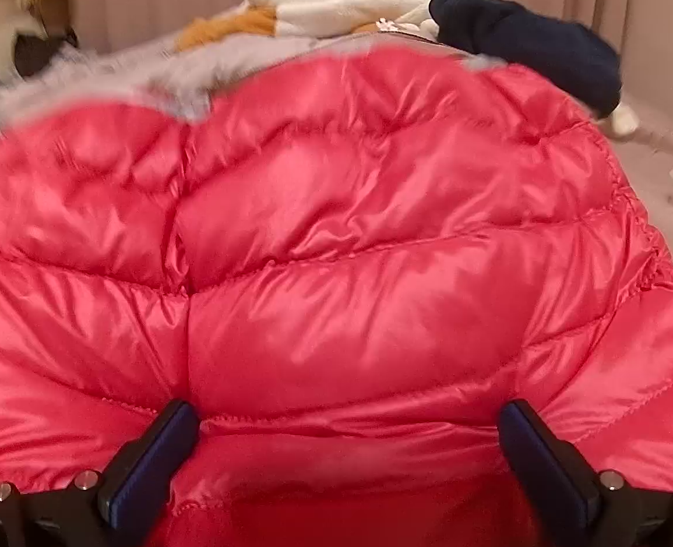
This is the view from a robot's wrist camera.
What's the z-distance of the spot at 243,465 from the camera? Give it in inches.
3.6
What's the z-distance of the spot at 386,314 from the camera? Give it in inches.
4.1
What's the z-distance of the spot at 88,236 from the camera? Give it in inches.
4.5
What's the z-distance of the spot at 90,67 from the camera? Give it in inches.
27.9
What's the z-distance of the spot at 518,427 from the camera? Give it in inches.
3.4
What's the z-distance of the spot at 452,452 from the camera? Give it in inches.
3.8
